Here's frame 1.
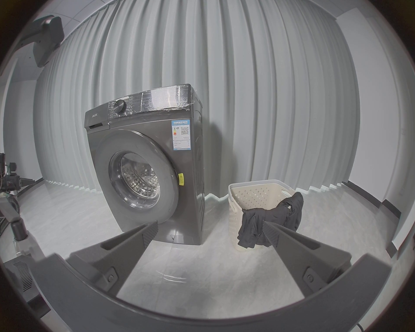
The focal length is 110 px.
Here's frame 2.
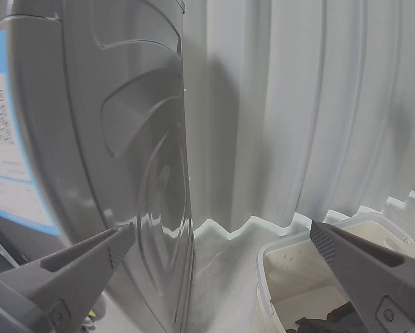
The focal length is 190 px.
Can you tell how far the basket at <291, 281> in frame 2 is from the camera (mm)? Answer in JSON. {"value_mm": 478}
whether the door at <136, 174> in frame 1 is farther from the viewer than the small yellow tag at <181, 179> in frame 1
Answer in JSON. {"value": true}
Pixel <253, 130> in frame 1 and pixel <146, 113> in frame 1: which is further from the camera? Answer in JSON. {"value": "pixel <253, 130> in frame 1"}
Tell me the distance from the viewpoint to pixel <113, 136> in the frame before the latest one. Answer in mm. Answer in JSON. {"value_mm": 374}
